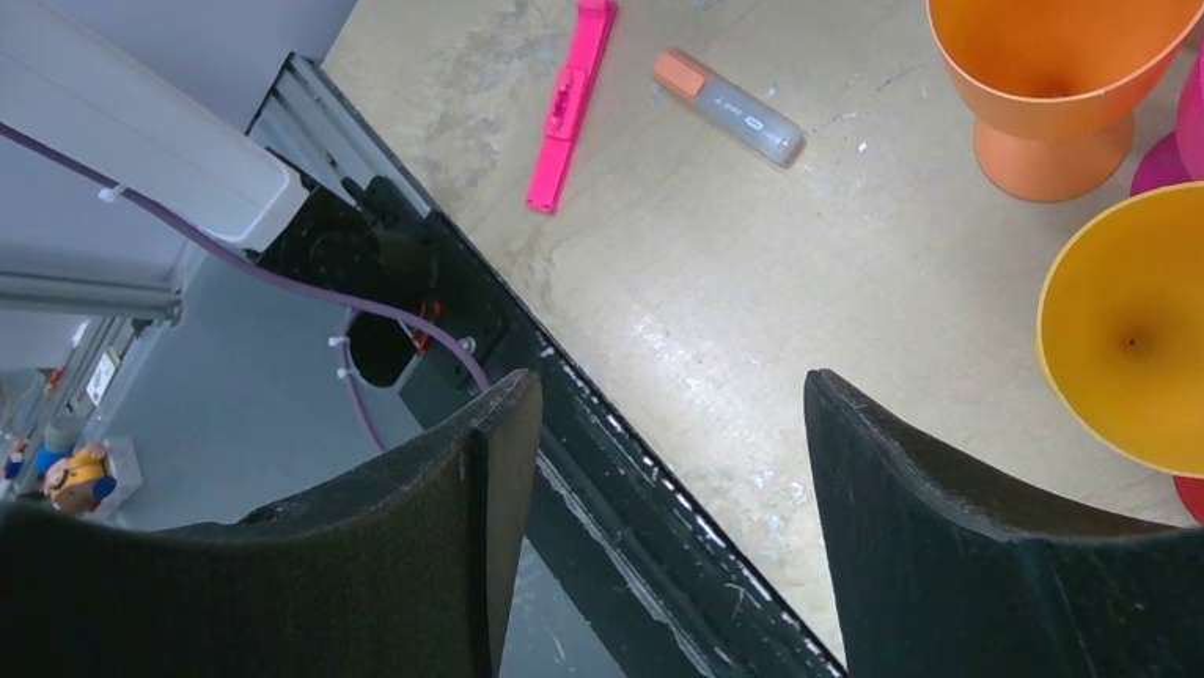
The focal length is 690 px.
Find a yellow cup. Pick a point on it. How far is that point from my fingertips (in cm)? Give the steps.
Where the fingertips would meet: pixel (671, 381), depth ≈ 15.0 cm
Yellow cup: pixel (1193, 324), depth ≈ 24.0 cm
Ahead = object depth - fingertip depth = 24.0 - 15.0 = 9.0 cm
Right of the fingertips ≈ 18.5 cm
Down from the fingertips ≈ -1.0 cm
Total distance = √(ahead² + right² + down²) = √(9.0² + 18.5² + (-1.0)²) = 20.6 cm
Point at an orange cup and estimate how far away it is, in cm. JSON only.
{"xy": [1068, 32], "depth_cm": 28.1}
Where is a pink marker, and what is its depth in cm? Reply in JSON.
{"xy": [571, 98], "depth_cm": 49.2}
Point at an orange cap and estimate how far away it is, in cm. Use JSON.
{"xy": [681, 74], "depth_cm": 44.5}
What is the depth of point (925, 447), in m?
0.097
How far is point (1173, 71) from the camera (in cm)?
33.5
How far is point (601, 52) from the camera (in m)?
0.493
